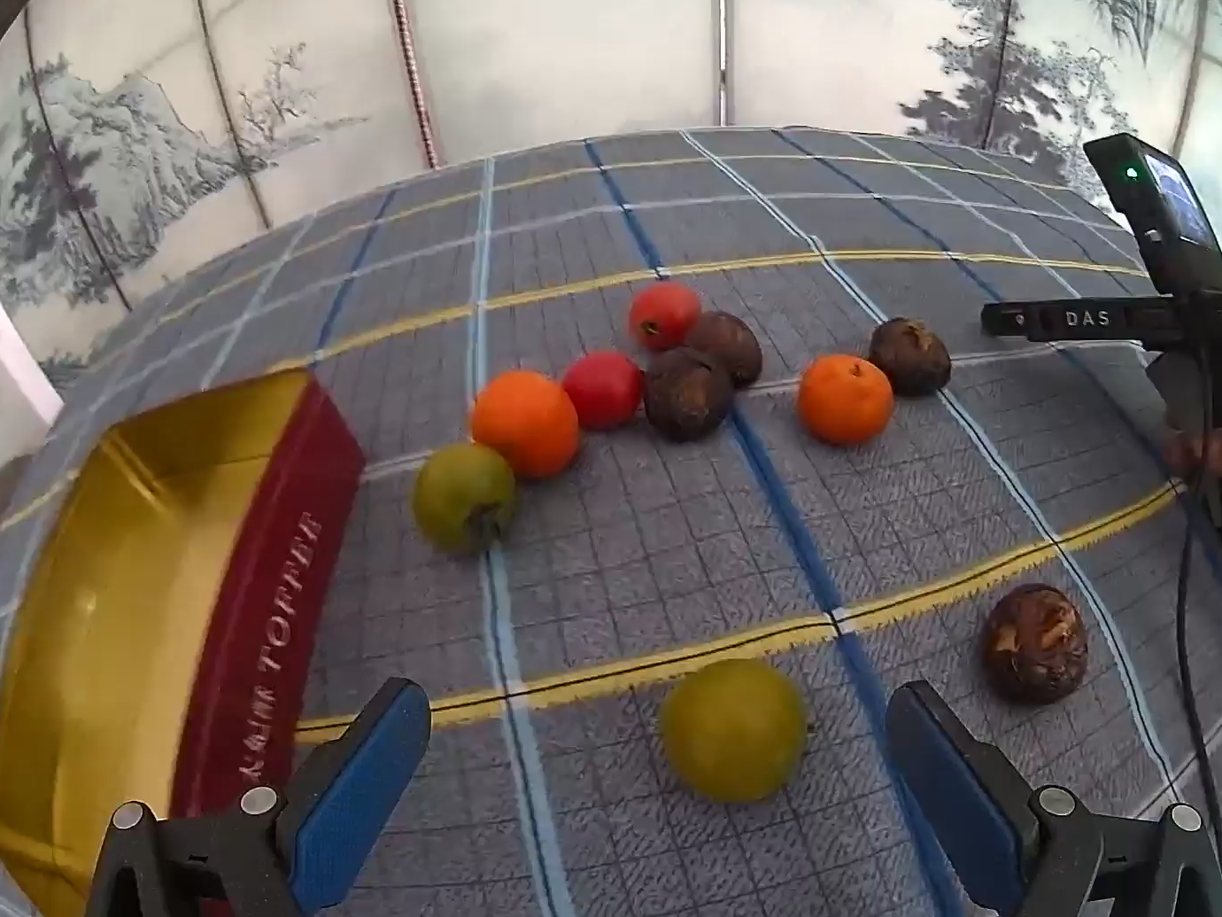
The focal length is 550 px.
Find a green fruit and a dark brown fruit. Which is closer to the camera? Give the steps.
Green fruit: at (465, 489), depth ≈ 16.3 cm
Dark brown fruit: at (1035, 637), depth ≈ 13.9 cm
Compare the depths: 13.9 < 16.3
Closer: dark brown fruit
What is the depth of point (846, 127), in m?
0.724
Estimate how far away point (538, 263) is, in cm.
30.3
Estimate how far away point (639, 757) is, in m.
0.143
